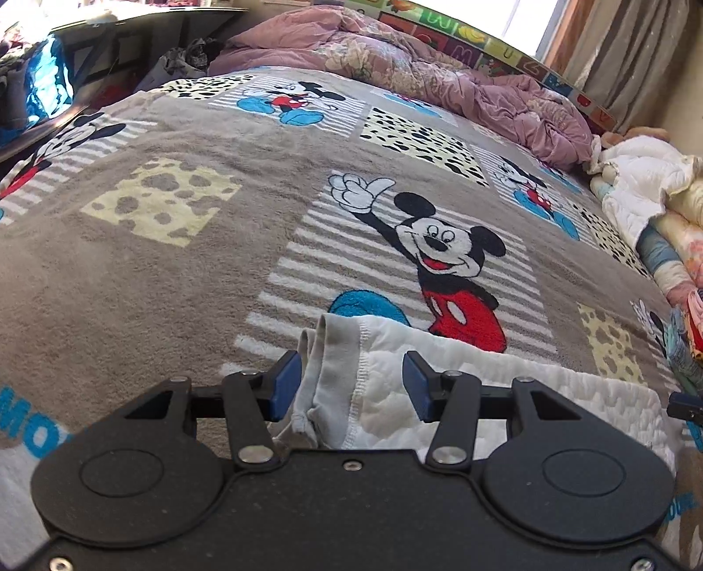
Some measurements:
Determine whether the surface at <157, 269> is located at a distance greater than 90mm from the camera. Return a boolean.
True
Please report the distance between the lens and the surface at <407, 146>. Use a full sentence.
In camera coordinates, the surface at <407, 146> has a depth of 606mm.
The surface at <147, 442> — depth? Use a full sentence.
The range from the camera to the surface at <147, 442> is 56mm.
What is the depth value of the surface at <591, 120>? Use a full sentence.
In camera coordinates, the surface at <591, 120> has a depth of 1254mm.
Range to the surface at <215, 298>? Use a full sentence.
The surface at <215, 298> appears at a camera distance of 229mm.
